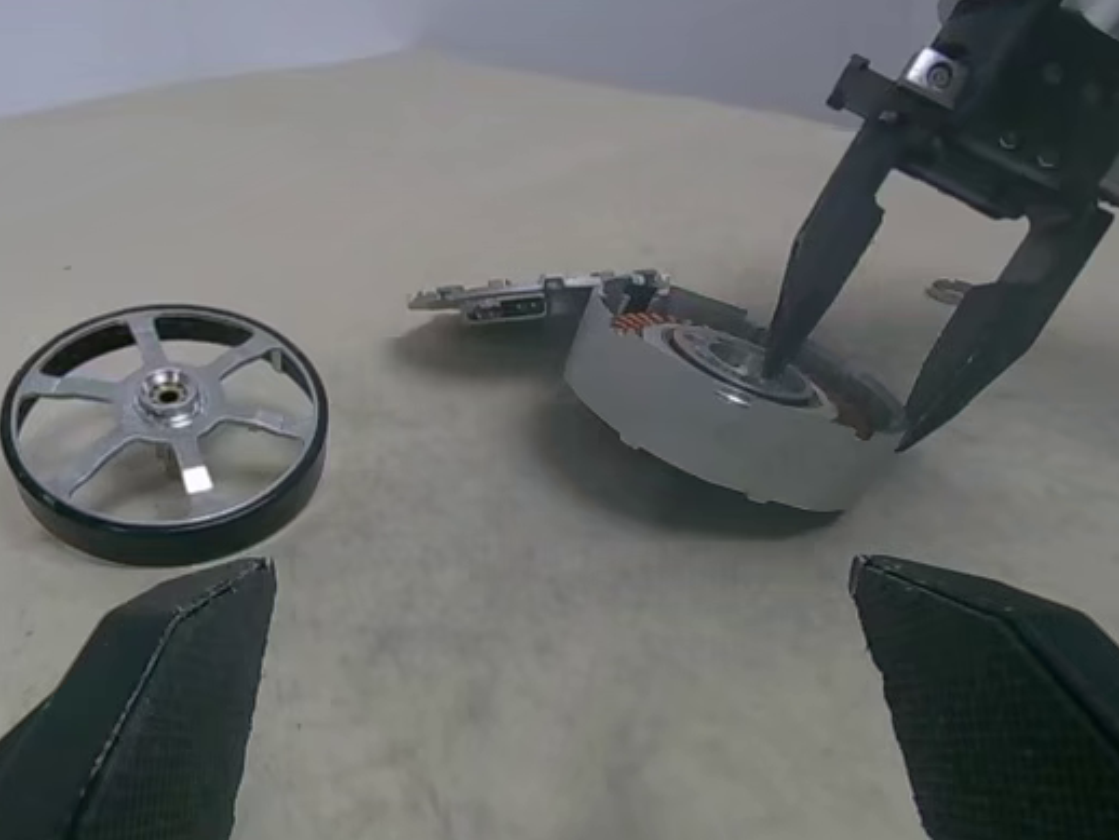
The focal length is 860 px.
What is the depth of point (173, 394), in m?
0.224
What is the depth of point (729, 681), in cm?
18.4
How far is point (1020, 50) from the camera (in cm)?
18.2
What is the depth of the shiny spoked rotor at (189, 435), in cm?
21.0
